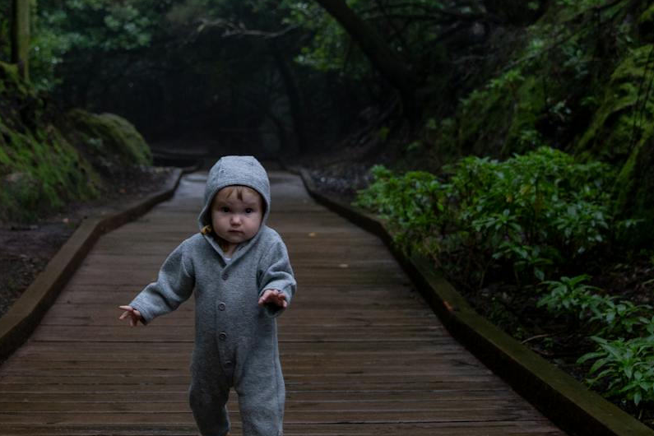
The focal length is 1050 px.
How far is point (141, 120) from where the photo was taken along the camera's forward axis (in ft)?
135

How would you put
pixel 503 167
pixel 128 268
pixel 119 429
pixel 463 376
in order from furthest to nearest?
pixel 128 268, pixel 503 167, pixel 463 376, pixel 119 429

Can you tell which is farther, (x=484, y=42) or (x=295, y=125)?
(x=295, y=125)

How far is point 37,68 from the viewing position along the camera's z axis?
18.0 m

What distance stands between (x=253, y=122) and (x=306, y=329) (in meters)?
33.7

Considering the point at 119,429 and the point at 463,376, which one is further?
the point at 463,376

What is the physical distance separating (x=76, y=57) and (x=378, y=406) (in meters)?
31.8

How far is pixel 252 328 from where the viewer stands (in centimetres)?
389

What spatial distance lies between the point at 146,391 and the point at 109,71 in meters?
33.1

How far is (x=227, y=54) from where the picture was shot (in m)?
36.5

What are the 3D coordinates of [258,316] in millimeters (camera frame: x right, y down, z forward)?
(-255, 360, 3908)

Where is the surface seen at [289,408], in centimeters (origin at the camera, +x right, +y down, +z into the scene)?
(-18, 90, 509)

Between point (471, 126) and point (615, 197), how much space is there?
690 centimetres

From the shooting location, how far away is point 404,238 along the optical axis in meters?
8.74

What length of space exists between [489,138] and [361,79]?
13.3 meters

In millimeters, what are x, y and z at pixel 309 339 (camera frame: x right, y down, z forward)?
(-114, 752, 6655)

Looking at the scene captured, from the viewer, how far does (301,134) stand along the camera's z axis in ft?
118

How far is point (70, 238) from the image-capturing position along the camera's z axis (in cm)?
989

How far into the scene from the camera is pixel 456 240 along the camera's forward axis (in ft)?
26.9

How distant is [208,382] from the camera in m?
3.93

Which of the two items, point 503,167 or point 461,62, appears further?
point 461,62

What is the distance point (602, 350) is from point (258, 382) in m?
1.93

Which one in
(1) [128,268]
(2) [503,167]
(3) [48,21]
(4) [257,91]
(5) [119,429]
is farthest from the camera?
(4) [257,91]
